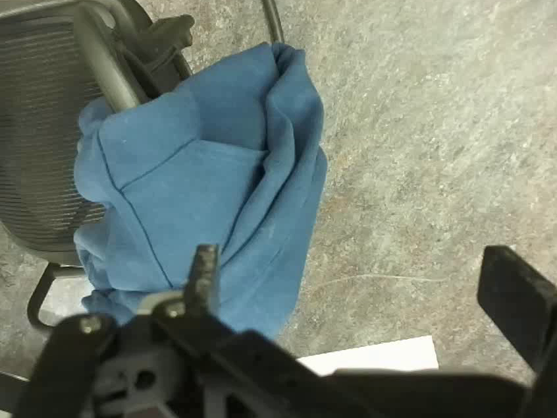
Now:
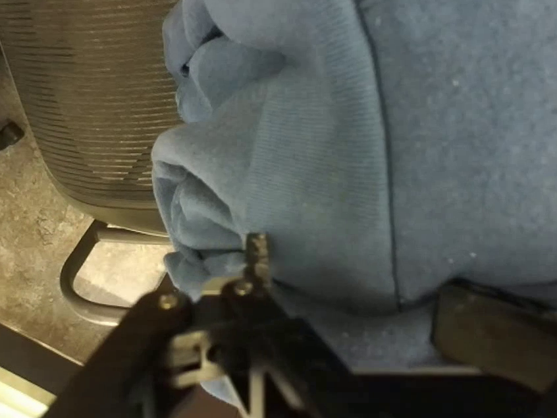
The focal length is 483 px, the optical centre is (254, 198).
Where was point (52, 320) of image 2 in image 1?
[23, 353]
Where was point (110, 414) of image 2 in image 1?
on the gripper
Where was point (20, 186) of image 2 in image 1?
out of view
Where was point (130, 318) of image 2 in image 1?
on the gripper
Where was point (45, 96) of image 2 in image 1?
out of view
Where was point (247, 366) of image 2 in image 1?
on the gripper
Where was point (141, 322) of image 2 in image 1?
on the gripper
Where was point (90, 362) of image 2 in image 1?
on the gripper
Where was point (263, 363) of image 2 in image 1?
on the gripper
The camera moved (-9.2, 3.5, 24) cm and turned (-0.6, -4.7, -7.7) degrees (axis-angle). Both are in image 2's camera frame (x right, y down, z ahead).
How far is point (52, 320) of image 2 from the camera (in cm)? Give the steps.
Same point in image 1: (23, 353)
Lens distortion: small
With the camera's turn undone = (23, 353) rotated by (0.6, 4.7, 7.7) degrees = (53, 314)
Shift in y = 314 − 320 = -6 px, too small to triangulate
Depth ≈ 173.8 cm
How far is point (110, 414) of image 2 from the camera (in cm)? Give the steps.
Same point in image 1: it moves with the camera, so can't triangulate
Depth ≈ 8.4 cm
